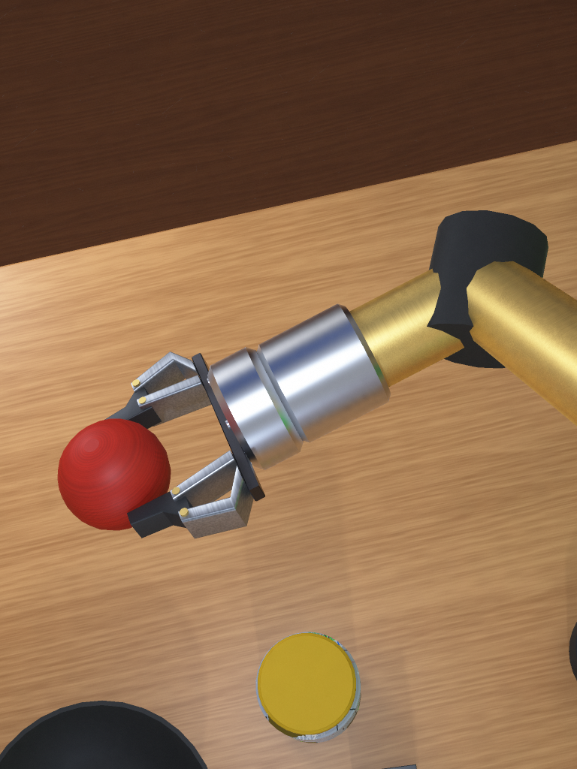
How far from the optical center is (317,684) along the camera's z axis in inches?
28.84

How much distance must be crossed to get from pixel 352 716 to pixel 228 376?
0.266 m

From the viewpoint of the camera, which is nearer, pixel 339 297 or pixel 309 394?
pixel 309 394

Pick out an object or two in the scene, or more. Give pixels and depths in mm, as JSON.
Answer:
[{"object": "jar", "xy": [309, 687], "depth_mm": 732}]

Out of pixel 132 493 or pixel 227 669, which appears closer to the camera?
pixel 132 493

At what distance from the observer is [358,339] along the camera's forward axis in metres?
0.618

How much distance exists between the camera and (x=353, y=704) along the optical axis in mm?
745

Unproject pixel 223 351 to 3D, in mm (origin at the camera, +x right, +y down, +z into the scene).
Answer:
(-50, -25, 907)

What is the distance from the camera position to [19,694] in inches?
32.90

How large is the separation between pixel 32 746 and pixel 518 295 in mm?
452

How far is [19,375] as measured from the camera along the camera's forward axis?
91.1 centimetres

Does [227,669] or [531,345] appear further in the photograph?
[227,669]

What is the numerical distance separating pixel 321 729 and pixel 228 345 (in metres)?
0.310

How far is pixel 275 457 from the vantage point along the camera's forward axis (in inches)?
24.88

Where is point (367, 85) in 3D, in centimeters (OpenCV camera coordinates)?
(13.3, -50.6, 201.6)

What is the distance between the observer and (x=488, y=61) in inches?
79.36

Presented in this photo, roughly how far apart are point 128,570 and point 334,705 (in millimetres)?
204

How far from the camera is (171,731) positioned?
0.775 m
